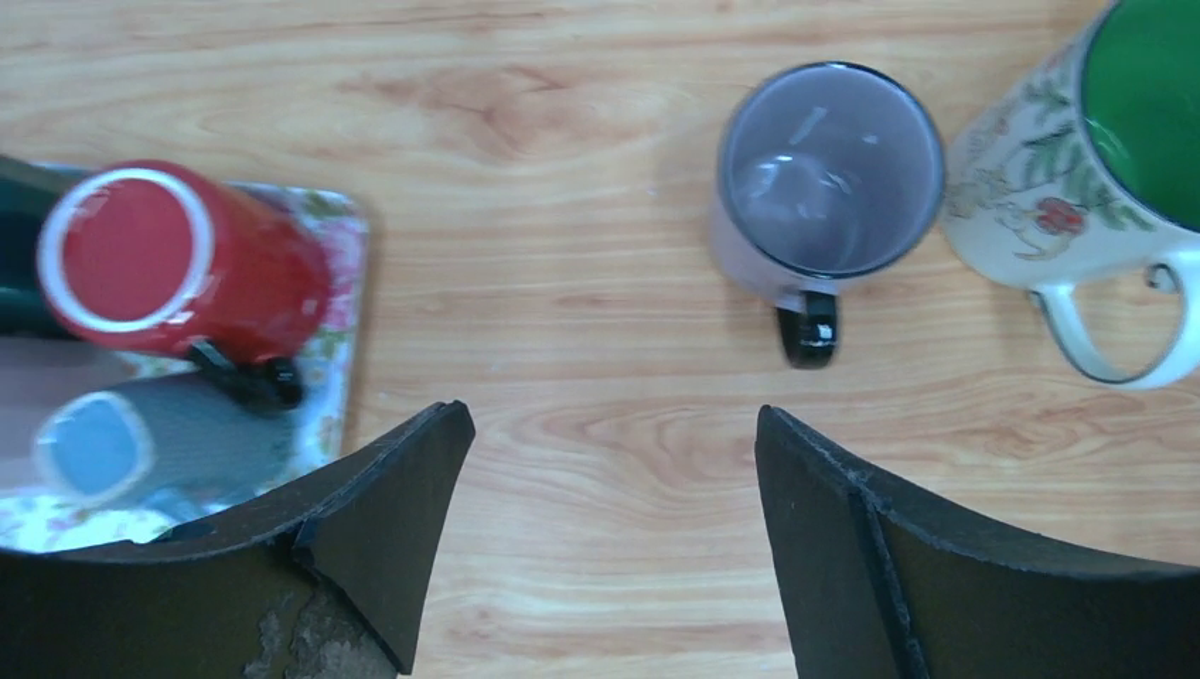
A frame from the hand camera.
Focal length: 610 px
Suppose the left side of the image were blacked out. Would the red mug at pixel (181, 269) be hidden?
yes
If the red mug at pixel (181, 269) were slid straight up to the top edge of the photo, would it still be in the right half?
no
